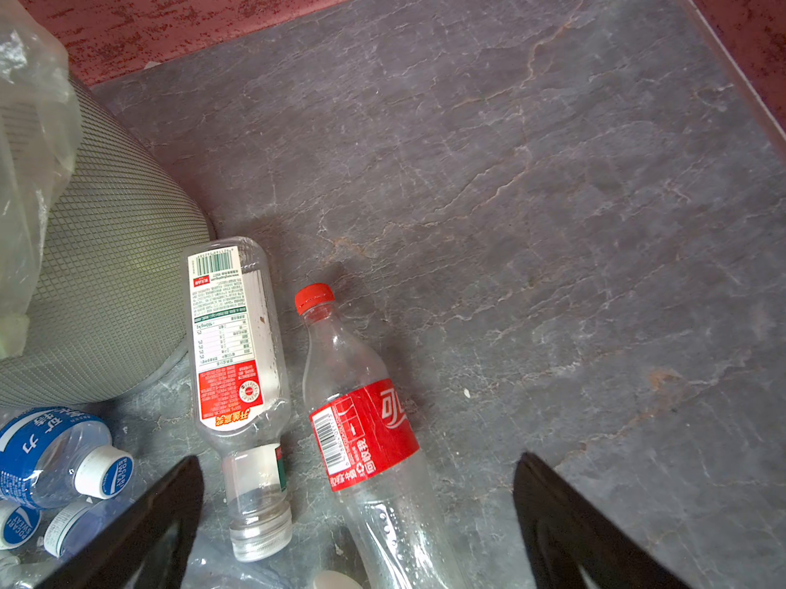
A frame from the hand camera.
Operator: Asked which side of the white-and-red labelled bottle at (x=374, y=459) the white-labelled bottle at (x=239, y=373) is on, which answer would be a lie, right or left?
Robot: right
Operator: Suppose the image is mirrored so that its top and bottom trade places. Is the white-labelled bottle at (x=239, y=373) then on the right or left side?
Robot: left
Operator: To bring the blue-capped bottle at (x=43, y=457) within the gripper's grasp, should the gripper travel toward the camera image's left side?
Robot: yes
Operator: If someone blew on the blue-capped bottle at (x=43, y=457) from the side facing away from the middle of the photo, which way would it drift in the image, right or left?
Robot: right
